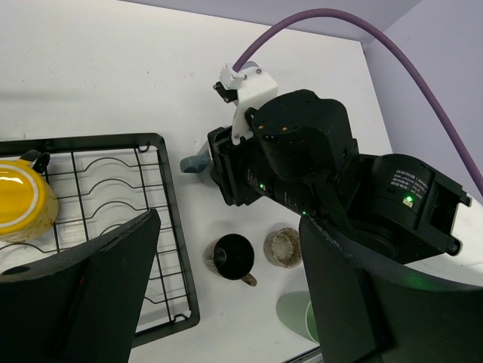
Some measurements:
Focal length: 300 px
Relative to the pale green tumbler, is a rightward gripper move in the camera view a move toward or away from it?
Toward.
Horizontally in the camera view, the space between the yellow mug at column 29, row 204 and the black mug at column 230, row 255 lies on which side of the yellow mug at column 29, row 204, left or right?
Right.
Imagine looking back at the camera from the far side of the scene. Would the yellow mug at column 29, row 204 be on your right or left compared to the pale green tumbler?
Right.
If a robot cleared objects in order of distance from the camera, nearest first, would the yellow mug at column 29, row 204 be cleared before the black mug at column 230, row 255?
Yes.
